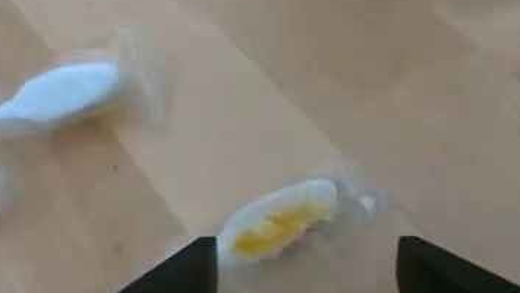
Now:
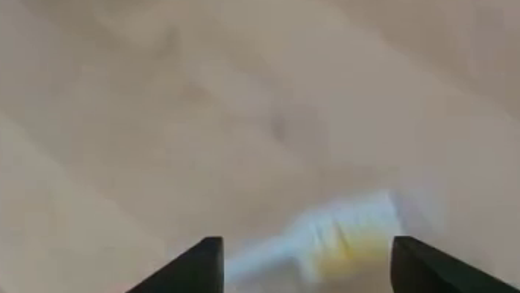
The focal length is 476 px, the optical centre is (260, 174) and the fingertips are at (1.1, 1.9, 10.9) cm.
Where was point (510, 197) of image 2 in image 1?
out of view
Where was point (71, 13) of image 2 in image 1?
[403, 3]
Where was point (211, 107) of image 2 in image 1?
out of view
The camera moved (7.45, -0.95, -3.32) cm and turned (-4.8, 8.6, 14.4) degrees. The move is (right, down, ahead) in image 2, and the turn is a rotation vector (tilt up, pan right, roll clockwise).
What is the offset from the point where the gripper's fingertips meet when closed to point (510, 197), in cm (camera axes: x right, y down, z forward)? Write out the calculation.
Same point in image 1: out of view, so can't triangulate
Estimated depth: about 14.1 cm
Right of the camera = (x - centre x) * depth / focal length = (510 - 260) * 14.1 / 476 = 7.4 cm
Down from the camera = (y - centre y) * depth / focal length = (197 - 174) * 14.1 / 476 = 0.7 cm
Offset = (right, down, depth) - fingertips = (7.4, 0.7, 14.1) - (1.1, 1.9, 10.9) = (6.3, -1.2, 3.2) cm
Between the fingers? no
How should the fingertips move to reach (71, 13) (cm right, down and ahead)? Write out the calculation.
Same point in image 1: (403, 3)
Lens distortion: small
With the camera's turn undone = (403, 3) rotated by (4.8, -8.6, -14.4) degrees = (281, -60)
Parallax in x = 281 - 71 = 210 px
Pixels from centre = 281 - 260 = 21 px
Depth = (focal length * move right - pixels from centre * move ahead) / parallax = (476 * 7.45 - 21 * (-3.32)) / 210 = (3546.2 - (-69.72)) / 210 = 3615.92 / 210 = 17.2 cm
Right of the camera = (x - centre x) * depth / focal length = (71 - 260) * 17.2 / 476 = -6.8 cm
Down from the camera = (y - centre y) * depth / focal length = (13 - 174) * 17.2 / 476 = -5.8 cm
Offset = (right, down, depth) - fingertips = (-6.8, -5.8, 17.2) - (1.1, 1.9, 10.9) = (-7.9, -7.7, 6.3) cm
Between the fingers? no
